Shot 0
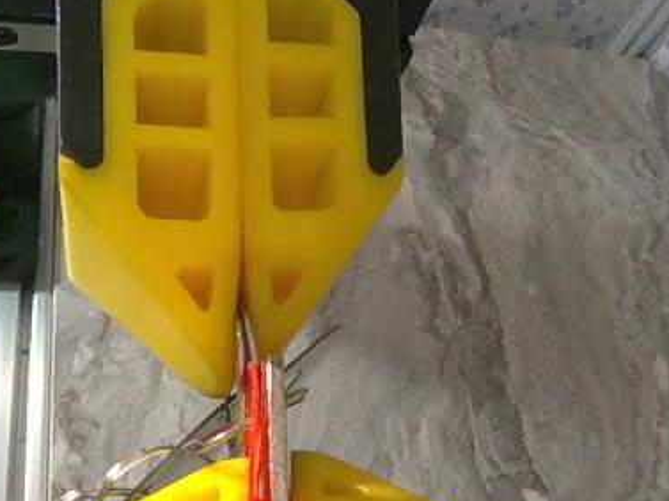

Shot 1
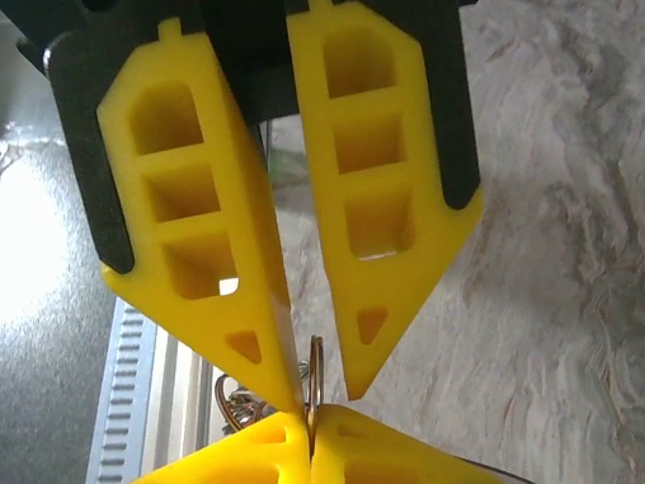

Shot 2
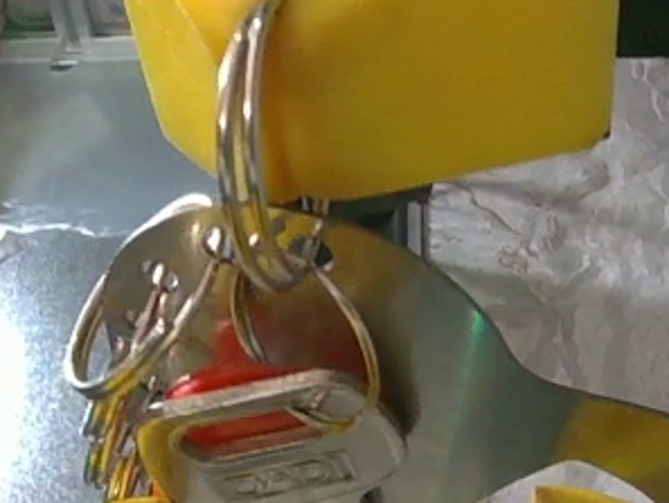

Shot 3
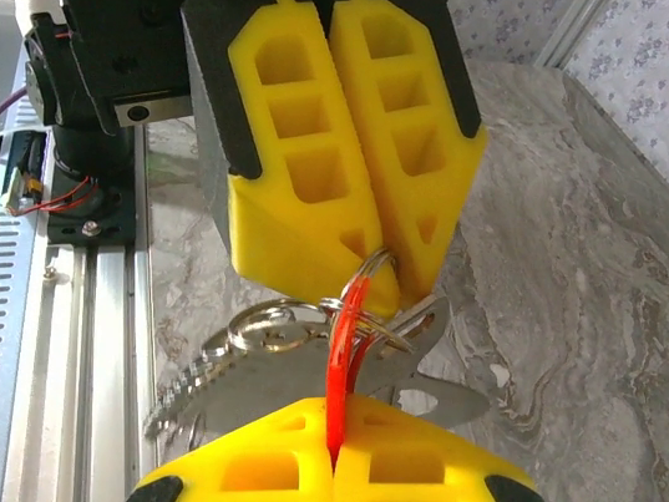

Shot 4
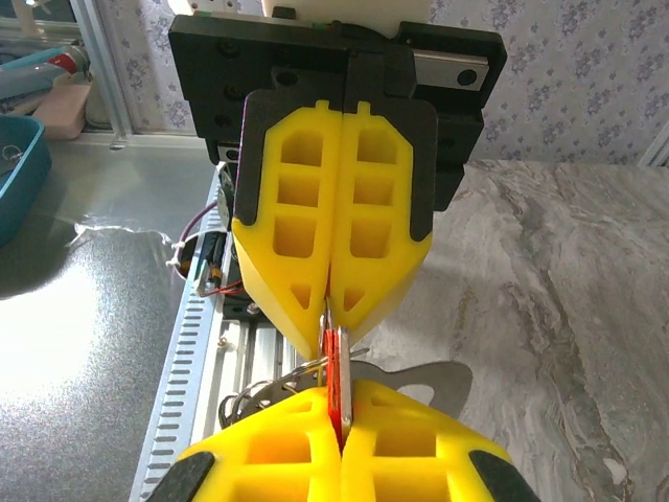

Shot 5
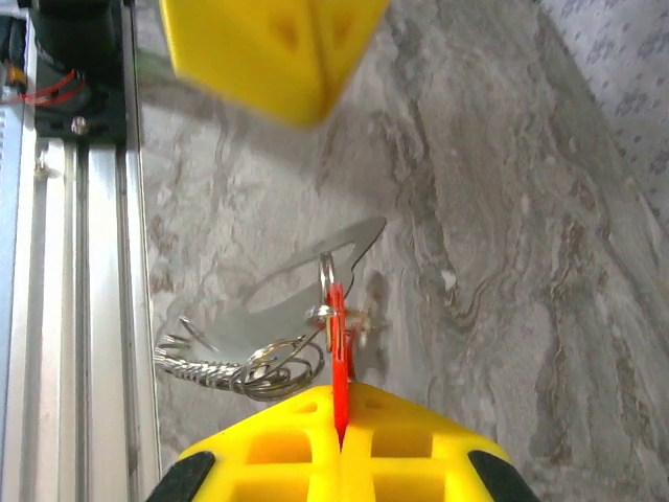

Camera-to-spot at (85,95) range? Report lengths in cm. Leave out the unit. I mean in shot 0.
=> 9.1
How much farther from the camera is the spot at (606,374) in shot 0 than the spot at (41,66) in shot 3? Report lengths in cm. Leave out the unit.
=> 18.7
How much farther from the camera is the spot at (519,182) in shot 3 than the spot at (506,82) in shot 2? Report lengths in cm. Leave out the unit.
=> 54.9
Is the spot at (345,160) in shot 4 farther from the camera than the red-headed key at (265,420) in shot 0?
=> yes
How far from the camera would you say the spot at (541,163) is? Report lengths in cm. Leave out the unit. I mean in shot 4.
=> 74.4
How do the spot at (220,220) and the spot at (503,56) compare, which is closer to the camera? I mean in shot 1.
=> spot at (220,220)
